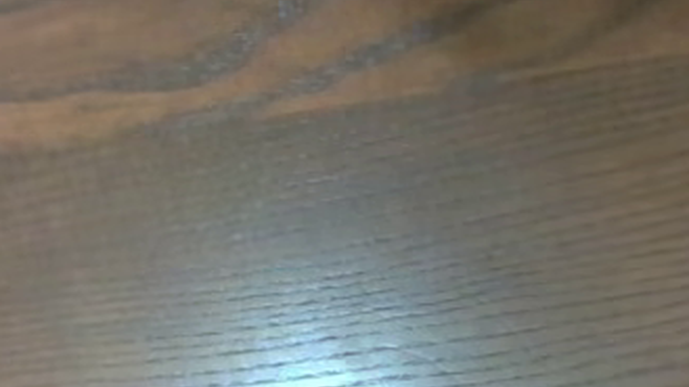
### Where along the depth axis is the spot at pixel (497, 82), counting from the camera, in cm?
20.3 centimeters

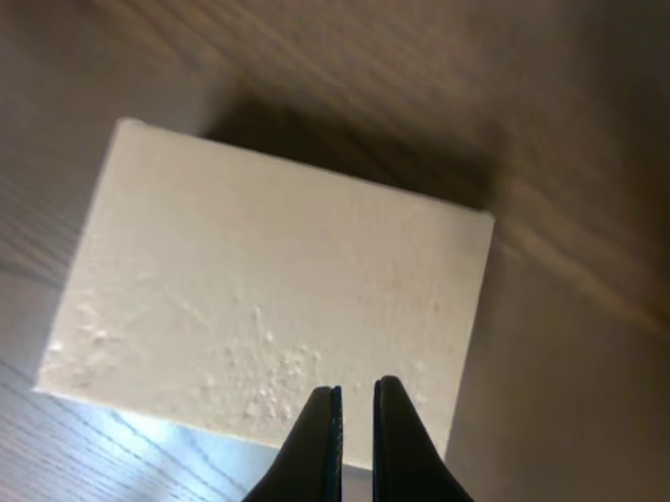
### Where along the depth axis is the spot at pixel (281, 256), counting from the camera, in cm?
23.8 centimeters

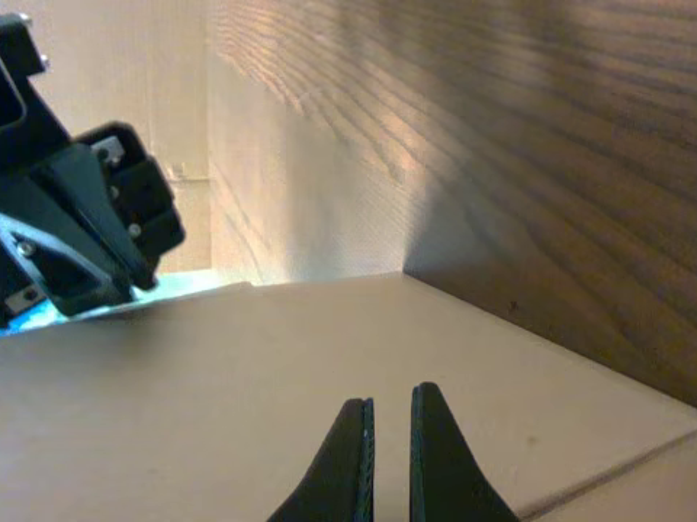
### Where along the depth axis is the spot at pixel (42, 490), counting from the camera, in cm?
12.1 centimeters

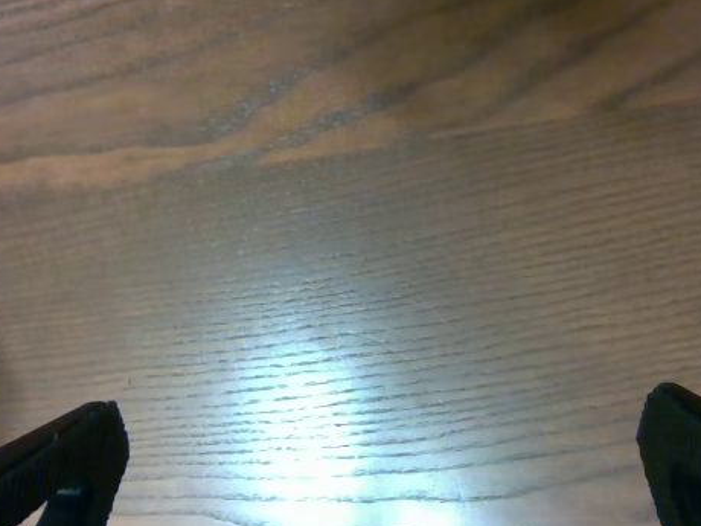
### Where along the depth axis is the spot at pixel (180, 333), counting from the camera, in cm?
23.8 centimeters

